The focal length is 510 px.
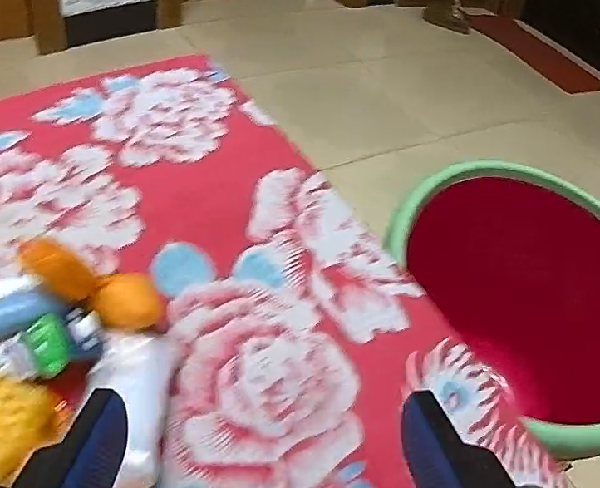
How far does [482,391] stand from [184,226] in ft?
0.622

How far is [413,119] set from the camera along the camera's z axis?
1.513m

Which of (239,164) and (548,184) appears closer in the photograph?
(239,164)

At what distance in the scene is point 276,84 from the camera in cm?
155.4

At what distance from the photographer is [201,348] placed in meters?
0.239

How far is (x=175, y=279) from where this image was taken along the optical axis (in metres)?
0.266

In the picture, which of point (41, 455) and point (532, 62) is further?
point (532, 62)

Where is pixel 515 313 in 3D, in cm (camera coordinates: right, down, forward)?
(22.9, 7.1, 50.4)

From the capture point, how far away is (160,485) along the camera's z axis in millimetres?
189

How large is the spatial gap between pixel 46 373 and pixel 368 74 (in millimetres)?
1663

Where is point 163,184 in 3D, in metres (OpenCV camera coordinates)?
(-0.087, -0.039, 0.319)

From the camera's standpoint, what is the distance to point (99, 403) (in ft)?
0.337

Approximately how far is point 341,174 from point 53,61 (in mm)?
1088

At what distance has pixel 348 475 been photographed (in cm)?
20.3

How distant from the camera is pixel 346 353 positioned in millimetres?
248

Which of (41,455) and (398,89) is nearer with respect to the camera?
(41,455)

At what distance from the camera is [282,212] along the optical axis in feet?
1.028

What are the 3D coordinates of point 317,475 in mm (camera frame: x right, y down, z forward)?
(8, 98, 202)

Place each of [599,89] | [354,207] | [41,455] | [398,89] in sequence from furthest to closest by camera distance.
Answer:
1. [599,89]
2. [398,89]
3. [354,207]
4. [41,455]

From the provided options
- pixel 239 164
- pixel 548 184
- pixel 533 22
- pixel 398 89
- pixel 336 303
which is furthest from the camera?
pixel 533 22

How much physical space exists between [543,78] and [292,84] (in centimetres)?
118.4

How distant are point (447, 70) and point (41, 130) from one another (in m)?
1.759

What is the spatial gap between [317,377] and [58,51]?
5.818ft
